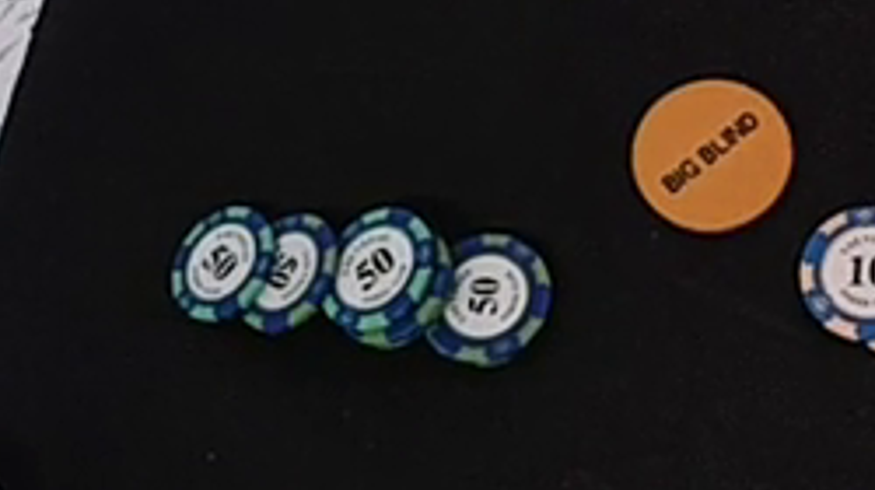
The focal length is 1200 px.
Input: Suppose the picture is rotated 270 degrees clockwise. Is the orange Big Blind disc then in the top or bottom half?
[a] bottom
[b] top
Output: b
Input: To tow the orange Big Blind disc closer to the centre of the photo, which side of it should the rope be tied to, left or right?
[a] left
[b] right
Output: a
